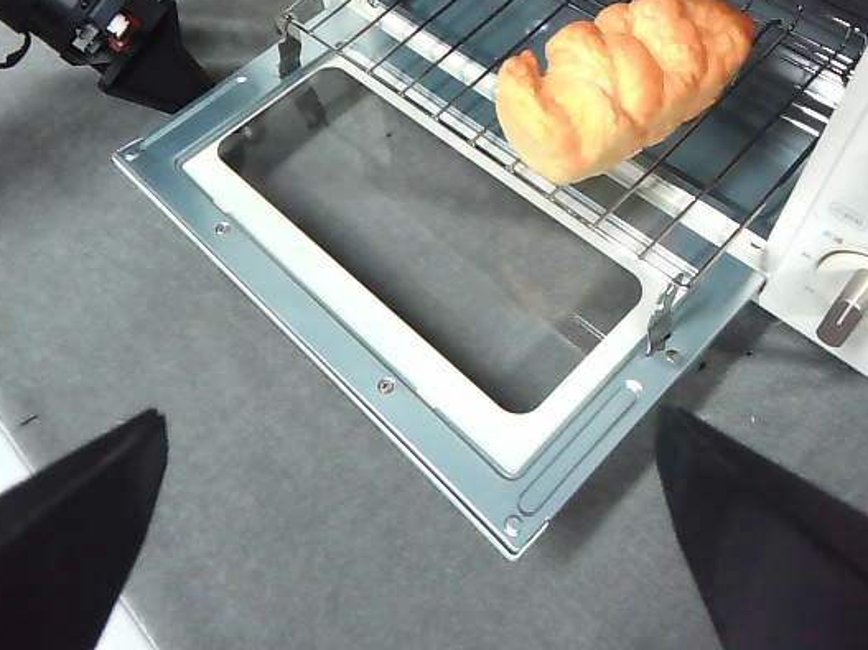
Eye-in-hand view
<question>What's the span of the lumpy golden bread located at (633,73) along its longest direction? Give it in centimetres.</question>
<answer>10.7 centimetres</answer>
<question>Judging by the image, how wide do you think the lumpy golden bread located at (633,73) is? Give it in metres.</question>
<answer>0.057 metres</answer>
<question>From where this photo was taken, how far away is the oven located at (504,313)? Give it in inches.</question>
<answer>15.0 inches</answer>
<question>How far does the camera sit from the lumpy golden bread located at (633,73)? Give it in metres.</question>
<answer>0.292 metres</answer>
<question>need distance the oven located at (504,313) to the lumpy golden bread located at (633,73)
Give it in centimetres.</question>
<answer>14.1 centimetres</answer>
